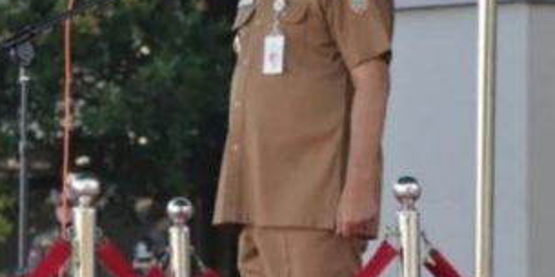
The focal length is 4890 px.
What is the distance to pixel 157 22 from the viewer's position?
1207 inches

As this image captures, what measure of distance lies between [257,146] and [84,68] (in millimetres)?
18209

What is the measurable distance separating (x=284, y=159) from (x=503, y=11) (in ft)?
5.89

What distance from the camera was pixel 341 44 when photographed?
12.6 metres

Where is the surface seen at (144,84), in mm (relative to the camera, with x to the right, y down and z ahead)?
(-823, -333, 30321)

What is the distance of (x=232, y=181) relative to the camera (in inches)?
507

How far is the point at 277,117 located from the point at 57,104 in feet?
59.5

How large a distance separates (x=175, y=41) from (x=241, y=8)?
17.5 m

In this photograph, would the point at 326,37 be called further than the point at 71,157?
No

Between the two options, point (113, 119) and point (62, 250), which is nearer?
point (62, 250)

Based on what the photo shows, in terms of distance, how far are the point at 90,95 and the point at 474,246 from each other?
16689mm

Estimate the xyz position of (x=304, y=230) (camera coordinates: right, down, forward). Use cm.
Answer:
(7, 24, 1261)

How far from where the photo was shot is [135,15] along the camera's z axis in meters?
30.5

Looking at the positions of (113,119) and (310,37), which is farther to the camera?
(113,119)

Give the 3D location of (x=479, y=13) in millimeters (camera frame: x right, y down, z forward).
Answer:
(546, -337, 13243)

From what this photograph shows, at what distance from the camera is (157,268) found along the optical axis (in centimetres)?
1288

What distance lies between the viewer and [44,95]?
1205 inches

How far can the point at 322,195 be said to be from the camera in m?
12.6

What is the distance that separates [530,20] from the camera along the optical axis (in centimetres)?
1423

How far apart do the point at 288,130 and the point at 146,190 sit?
1917 cm

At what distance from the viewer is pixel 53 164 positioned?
32538 mm
